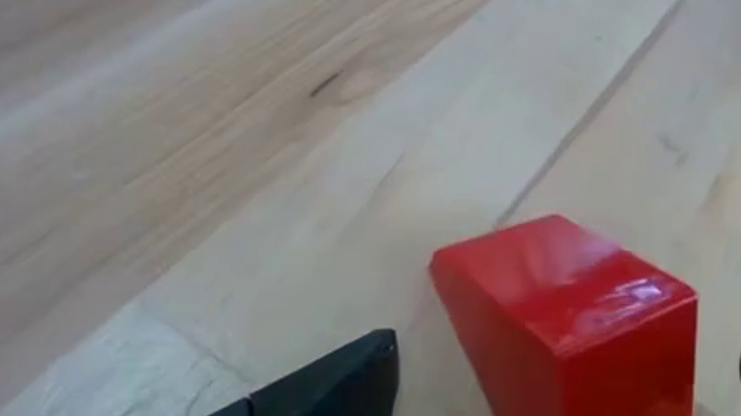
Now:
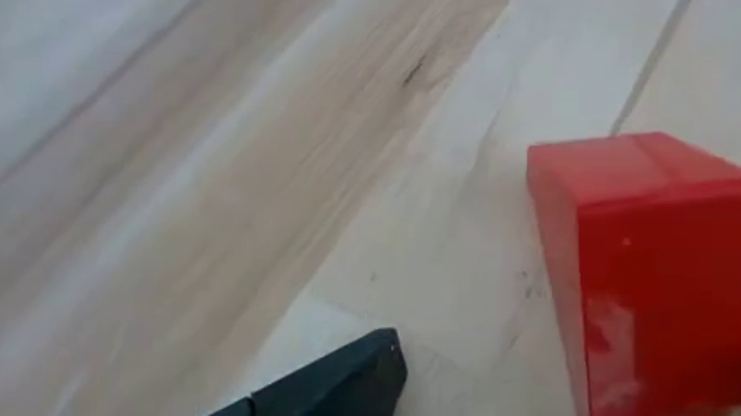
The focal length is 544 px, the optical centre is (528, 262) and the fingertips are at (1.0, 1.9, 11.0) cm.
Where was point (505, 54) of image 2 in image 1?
[426, 93]
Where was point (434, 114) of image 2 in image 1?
[337, 135]
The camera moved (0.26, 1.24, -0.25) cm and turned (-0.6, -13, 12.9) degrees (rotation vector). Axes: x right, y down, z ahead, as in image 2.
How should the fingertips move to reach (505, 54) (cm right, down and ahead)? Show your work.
Match in image 1: (426, 93)
Lens distortion: small
Without the rotation = (426, 93) rotated by (0.6, 13, -12.9) degrees = (515, 104)
Shift in y = 104 − 54 = 50 px
Pixels from centre = 104 − 262 = -158 px
Depth = (focal length × move down − pixels from centre × move ahead) ÷ shift = (544 × 1.24 − (-158) × (-0.25)) ÷ 50 = (674.56 − 39.5) ÷ 50 = 635.06 ÷ 50 = 12.7 cm
Right of the camera = (x − centre x) × depth ÷ focal length = (505 − 528) × 12.7 ÷ 544 = -0.5 cm
Down from the camera = (y − centre y) × depth ÷ focal length = (54 − 262) × 12.7 ÷ 544 = -4.9 cm
Offset = (right, down, depth) − fingertips = (-0.5, -4.9, 12.7) − (1.0, 1.9, 11.0) = (-1.5, -6.8, 1.7) cm
Is that point where the fingertips would close? no
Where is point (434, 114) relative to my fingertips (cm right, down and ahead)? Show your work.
Match in image 1: (337, 135)
Lens distortion: small
Without the rotation = (337, 135) rotated by (0.6, 13, -12.9) degrees = (444, 166)
Shift in y = 166 − 114 = 52 px
Pixels from centre = 166 − 262 = -96 px
Depth = (focal length × move down − pixels from centre × move ahead) ÷ shift = (544 × 1.24 − (-96) × (-0.25)) ÷ 52 = (674.56 − 24) ÷ 52 = 650.56 ÷ 52 = 12.5 cm
Right of the camera = (x − centre x) × depth ÷ focal length = (434 − 528) × 12.5 ÷ 544 = -2.2 cm
Down from the camera = (y − centre y) × depth ÷ focal length = (114 − 262) × 12.5 ÷ 544 = -3.4 cm
Offset = (right, down, depth) − fingertips = (-2.2, -3.4, 12.5) − (1.0, 1.9, 11.0) = (-3.2, -5.3, 1.5) cm
Is that point where the fingertips would close? no
